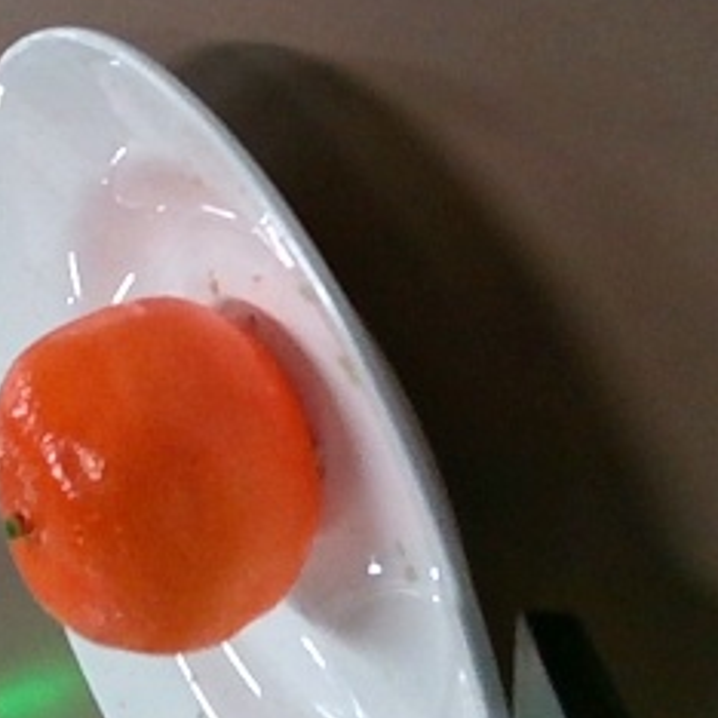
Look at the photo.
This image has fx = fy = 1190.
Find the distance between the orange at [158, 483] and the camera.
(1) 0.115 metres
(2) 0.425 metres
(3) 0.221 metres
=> 3
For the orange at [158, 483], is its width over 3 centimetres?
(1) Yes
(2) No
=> 1
